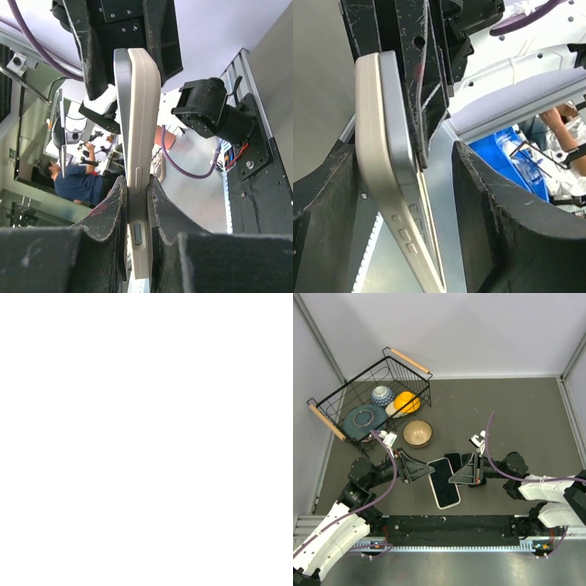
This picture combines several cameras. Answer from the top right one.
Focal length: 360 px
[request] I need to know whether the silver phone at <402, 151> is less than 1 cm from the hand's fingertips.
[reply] Nope
